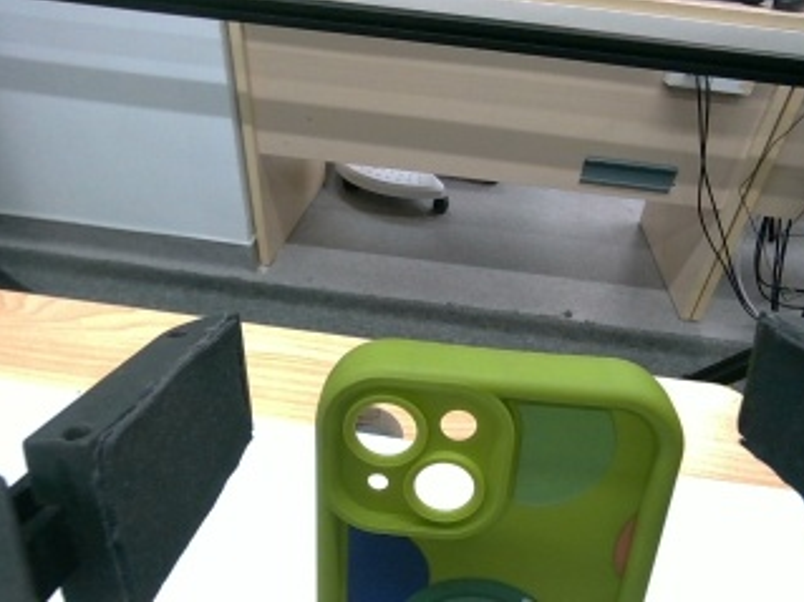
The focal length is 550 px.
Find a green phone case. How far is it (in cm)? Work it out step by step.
Position in the image: (500, 482)
Opposite edges: (316, 469), (679, 469)
Apparent size = 679 − 316 = 363 px
True size ≈ 7.5 cm
Depth = focal length × true size / apparent size = 550 × 7.5 / 363 = 11.4 cm
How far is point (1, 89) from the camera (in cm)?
127.9
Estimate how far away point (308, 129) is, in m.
1.296
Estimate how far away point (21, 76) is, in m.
1.258
